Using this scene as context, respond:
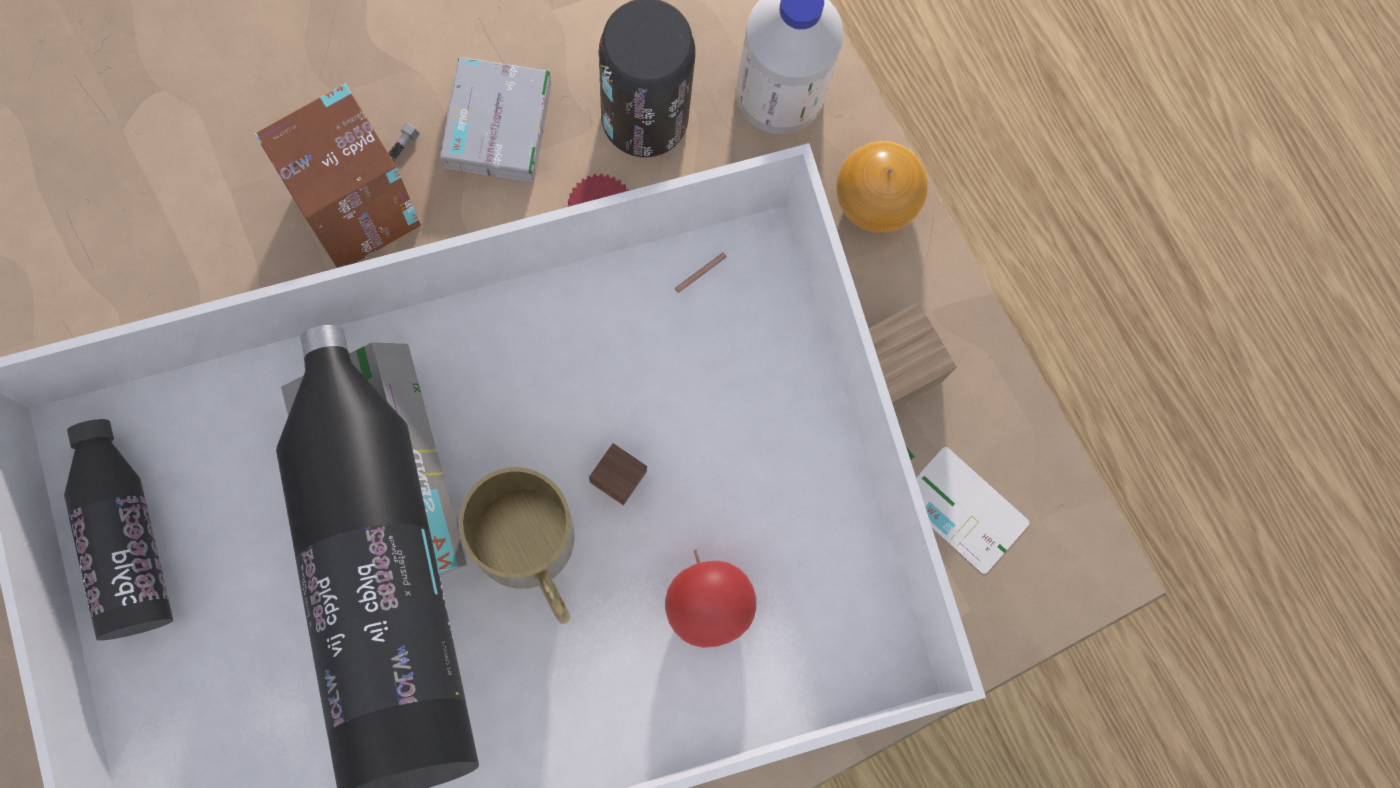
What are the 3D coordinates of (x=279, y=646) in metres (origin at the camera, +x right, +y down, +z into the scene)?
(-0.304, 0.183, 1.180)

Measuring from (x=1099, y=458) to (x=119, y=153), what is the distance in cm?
116.2

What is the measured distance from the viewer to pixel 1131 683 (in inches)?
73.53

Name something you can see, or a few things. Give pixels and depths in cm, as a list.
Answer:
- jar (646,77): 111.9 cm
- bottle (370,581): 101.7 cm

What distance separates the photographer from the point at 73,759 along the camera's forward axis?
3.576ft

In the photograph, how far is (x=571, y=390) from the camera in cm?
122.6

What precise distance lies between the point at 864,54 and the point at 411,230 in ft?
3.000

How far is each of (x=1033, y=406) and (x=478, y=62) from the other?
19.63 inches

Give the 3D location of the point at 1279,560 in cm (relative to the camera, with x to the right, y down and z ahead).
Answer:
(67.6, 19.4, 190.3)

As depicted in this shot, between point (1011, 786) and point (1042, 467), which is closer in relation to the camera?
point (1042, 467)

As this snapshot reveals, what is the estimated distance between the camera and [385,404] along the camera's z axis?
108.5cm

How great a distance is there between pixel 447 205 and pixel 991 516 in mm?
477

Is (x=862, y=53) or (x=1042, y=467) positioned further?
(x=862, y=53)

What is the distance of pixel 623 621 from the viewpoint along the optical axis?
1.194m

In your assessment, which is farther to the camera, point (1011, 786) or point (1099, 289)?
point (1099, 289)

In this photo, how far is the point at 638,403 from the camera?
1226mm

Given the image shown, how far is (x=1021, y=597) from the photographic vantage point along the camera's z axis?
1214 mm

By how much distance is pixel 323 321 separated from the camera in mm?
1206
